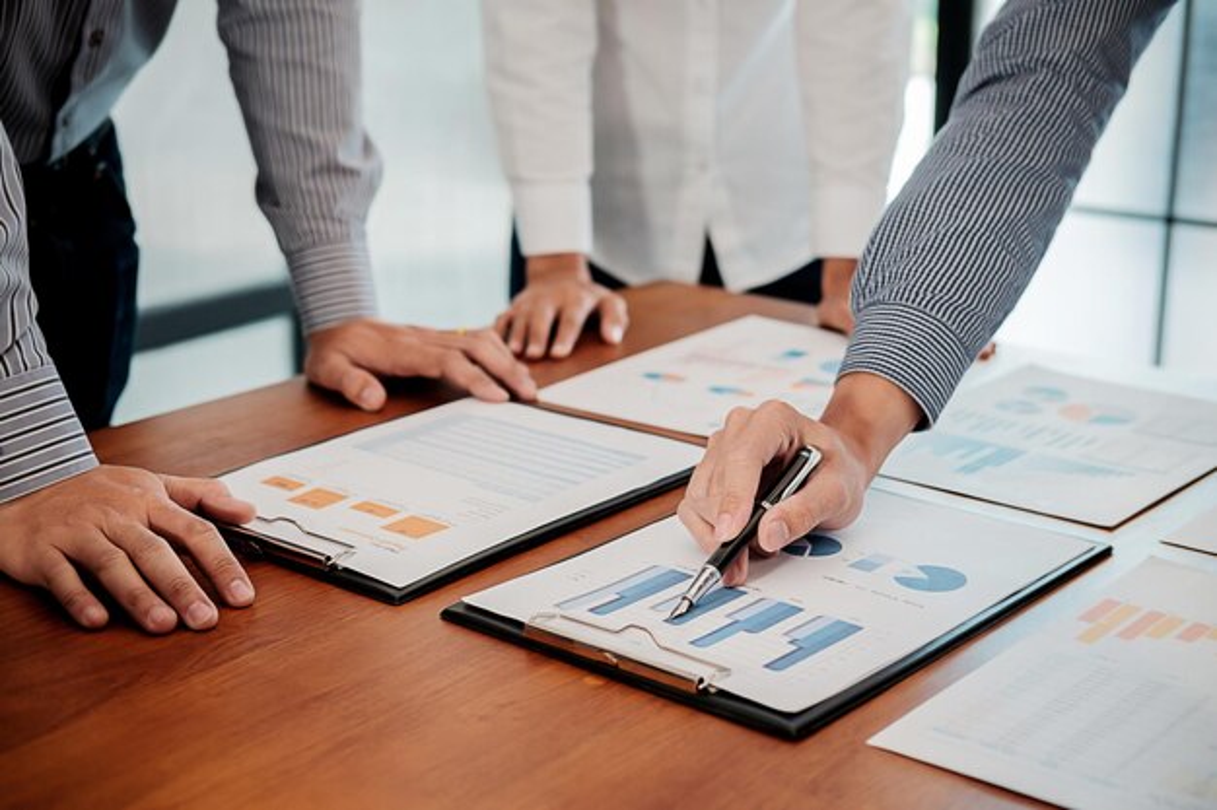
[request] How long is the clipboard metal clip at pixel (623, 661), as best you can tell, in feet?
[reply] 0.4
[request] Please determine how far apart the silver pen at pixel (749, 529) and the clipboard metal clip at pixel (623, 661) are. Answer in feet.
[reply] 0.5
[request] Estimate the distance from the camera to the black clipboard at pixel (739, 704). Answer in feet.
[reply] 4.0
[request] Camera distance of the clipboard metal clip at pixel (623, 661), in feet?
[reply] 4.2
